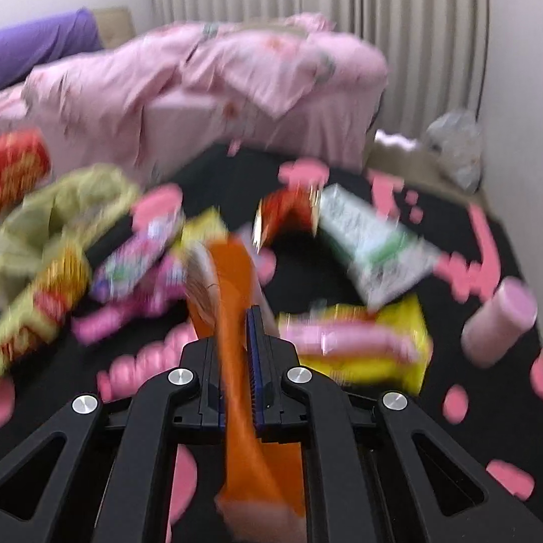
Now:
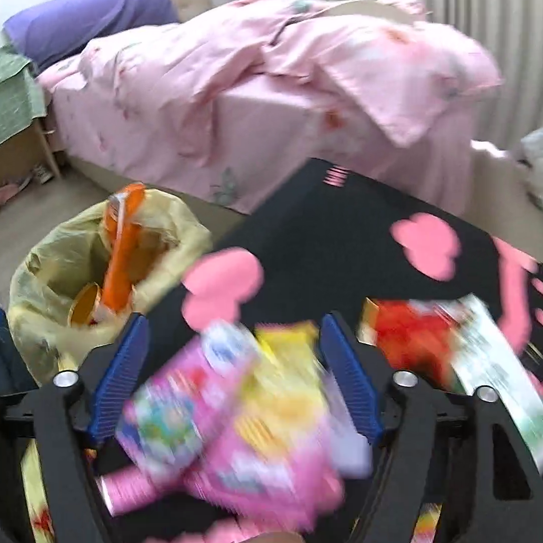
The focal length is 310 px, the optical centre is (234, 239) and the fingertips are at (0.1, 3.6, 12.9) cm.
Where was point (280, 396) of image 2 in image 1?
[200, 241]
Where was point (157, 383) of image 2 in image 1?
[118, 252]
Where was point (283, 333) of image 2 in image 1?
[199, 215]
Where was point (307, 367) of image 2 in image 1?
[216, 225]
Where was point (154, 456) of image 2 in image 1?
[120, 292]
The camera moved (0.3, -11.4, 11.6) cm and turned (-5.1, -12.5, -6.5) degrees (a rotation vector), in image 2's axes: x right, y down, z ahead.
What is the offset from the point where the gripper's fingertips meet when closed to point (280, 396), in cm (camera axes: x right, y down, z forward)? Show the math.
Match in image 1: (200, 241)
Lens distortion: too large to triangulate
Depth ~ 16.5 cm
Right of the camera ~ 2.7 cm
Down from the camera ~ 9.3 cm
Offset = (right, down, depth) - fingertips = (2.7, 9.3, 16.5) - (0.1, 3.6, 12.9) = (2.6, 5.7, 3.6) cm
Would the fingertips close on that exact spot? no
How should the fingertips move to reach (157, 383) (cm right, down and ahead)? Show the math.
Match in image 1: (118, 252)
Lens distortion: too large to triangulate
Depth ~ 18.4 cm
Right of the camera ~ -5.1 cm
Down from the camera ~ 9.5 cm
Offset = (right, down, depth) - fingertips = (-5.1, 9.5, 18.4) - (0.1, 3.6, 12.9) = (-5.2, 5.9, 5.5) cm
Would the fingertips close on that exact spot? no
